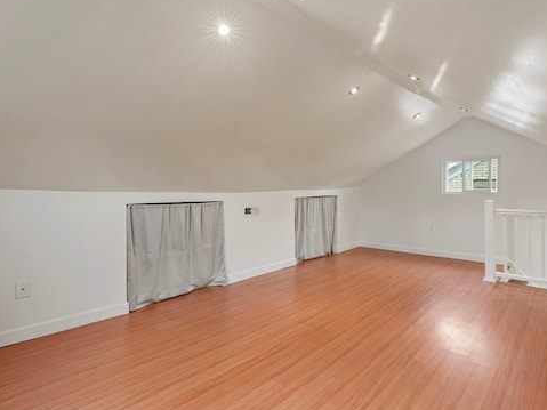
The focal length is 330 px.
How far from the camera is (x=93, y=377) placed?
2.45 metres

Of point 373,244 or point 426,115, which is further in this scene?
point 373,244

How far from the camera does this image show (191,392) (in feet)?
7.25

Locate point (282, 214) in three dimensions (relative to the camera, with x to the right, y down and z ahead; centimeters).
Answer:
(17, 14, 527)

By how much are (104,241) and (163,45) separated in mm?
2141

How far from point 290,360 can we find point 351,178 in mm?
4140

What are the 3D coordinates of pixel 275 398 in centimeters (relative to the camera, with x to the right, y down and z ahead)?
(3, 119, 209)

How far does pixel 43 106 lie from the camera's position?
7.58 feet

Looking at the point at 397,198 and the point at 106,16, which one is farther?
the point at 397,198

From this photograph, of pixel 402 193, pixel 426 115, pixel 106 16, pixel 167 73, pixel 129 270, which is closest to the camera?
pixel 106 16

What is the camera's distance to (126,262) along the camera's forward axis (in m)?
3.62

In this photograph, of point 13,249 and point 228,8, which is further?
point 13,249

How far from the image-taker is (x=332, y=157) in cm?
476

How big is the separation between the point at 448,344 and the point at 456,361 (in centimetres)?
27

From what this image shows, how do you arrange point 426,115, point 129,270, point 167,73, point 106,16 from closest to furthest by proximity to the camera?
point 106,16 < point 167,73 < point 129,270 < point 426,115

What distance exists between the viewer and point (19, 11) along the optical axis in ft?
5.66

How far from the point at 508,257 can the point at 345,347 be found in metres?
4.07

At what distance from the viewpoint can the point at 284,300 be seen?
3.80 meters

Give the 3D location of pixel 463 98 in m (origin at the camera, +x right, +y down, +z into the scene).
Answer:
(1.87, -1.04, 3.00)

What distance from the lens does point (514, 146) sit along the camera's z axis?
4.90 m

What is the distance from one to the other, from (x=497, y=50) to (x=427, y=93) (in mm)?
2567

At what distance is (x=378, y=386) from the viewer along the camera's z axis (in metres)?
2.13

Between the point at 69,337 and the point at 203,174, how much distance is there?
193 cm
